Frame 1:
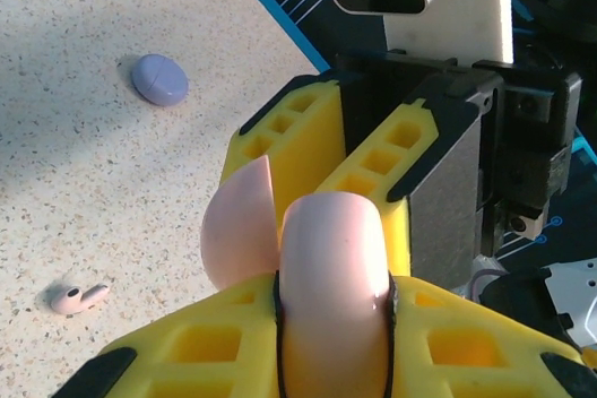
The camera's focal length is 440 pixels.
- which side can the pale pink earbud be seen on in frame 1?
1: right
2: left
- 2
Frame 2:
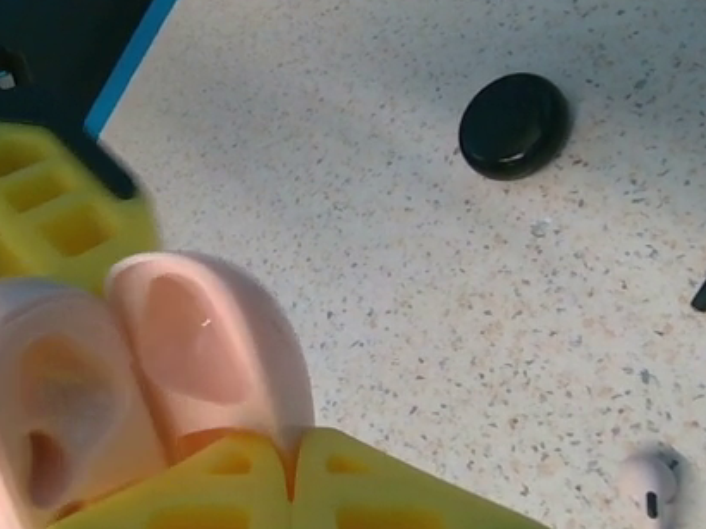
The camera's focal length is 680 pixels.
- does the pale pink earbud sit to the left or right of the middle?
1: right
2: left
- 1
